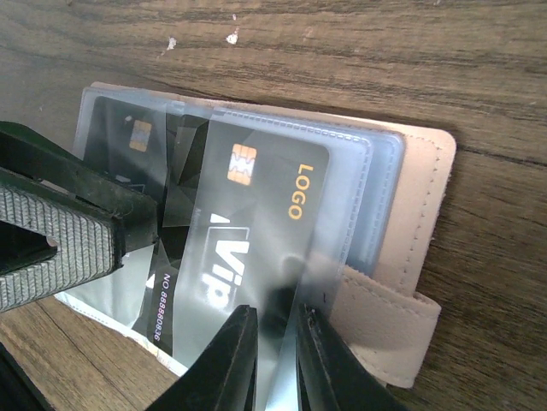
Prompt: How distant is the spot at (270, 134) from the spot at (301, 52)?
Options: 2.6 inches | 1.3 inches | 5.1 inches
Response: 1.3 inches

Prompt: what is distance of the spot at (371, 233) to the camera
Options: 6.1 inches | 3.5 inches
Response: 3.5 inches

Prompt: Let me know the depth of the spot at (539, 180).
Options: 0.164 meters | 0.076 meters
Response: 0.076 meters

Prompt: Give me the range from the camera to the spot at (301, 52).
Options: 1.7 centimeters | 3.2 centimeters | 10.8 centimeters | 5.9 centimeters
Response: 10.8 centimeters

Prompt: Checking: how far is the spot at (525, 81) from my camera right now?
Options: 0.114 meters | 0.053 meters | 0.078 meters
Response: 0.078 meters

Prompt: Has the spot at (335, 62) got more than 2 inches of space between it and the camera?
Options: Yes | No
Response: Yes

